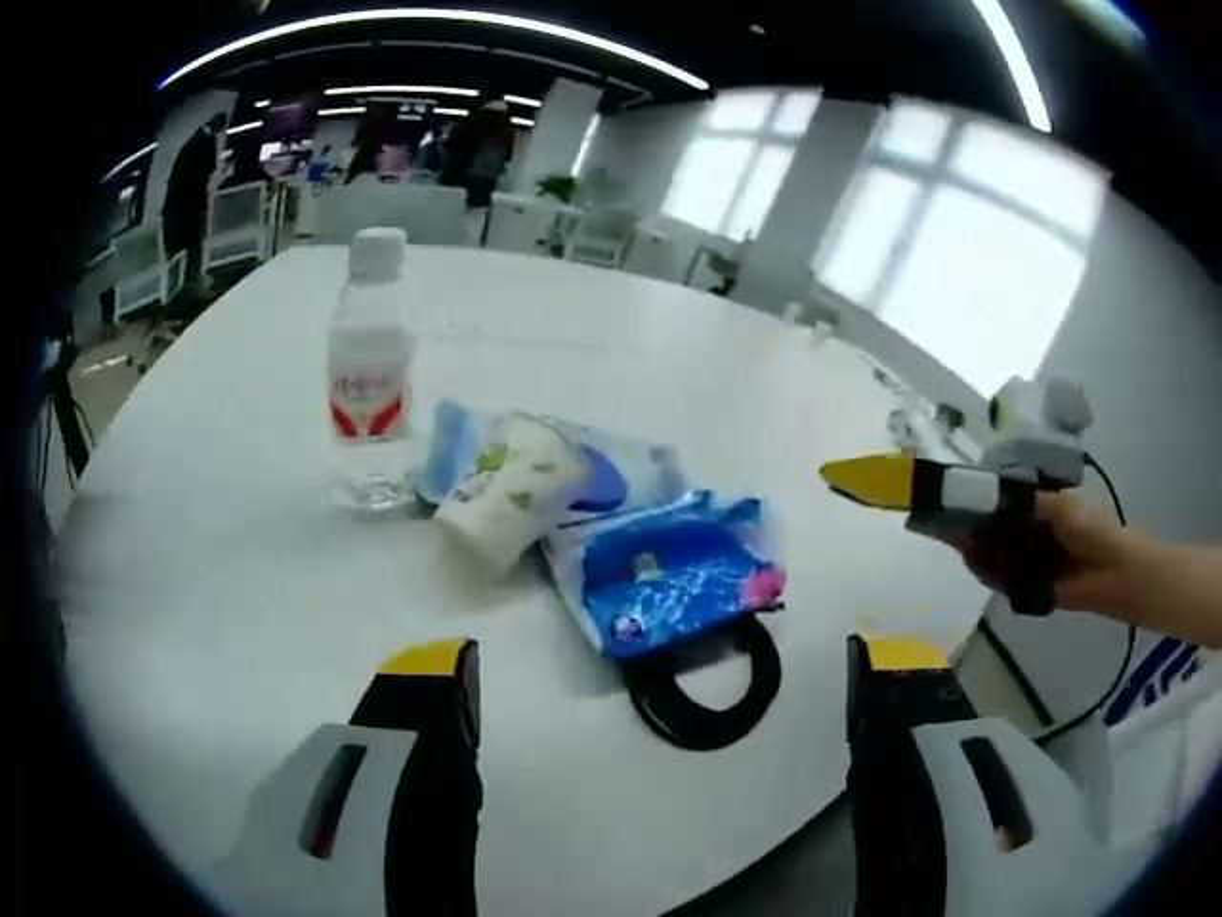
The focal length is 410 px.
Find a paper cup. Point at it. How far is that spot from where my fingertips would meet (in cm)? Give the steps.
Where the fingertips would meet: pixel (644, 627), depth ≈ 12.4 cm
Paper cup: pixel (531, 469), depth ≈ 21.9 cm
Forward = object depth - fingertip depth = 21.9 - 12.4 = 9.5 cm
Right of the fingertips ≈ -6.5 cm
Down from the fingertips ≈ -5.2 cm
Straight-line distance = √(forward² + right² + down²) = √(9.5² + (-6.5)² + (-5.2)²) = 12.6 cm
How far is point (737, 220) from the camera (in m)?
3.035
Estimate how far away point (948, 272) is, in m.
1.692
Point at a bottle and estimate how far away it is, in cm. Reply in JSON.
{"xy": [371, 348], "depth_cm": 16.8}
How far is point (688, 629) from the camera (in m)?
0.214
